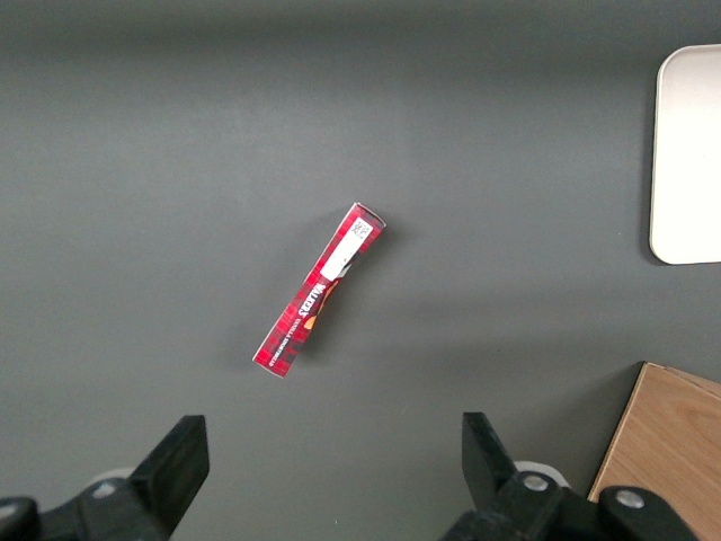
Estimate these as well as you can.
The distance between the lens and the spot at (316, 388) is 23 in.
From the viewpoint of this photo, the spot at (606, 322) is 23 in away.
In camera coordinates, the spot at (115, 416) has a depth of 23 in.
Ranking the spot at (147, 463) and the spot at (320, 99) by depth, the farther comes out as the spot at (320, 99).
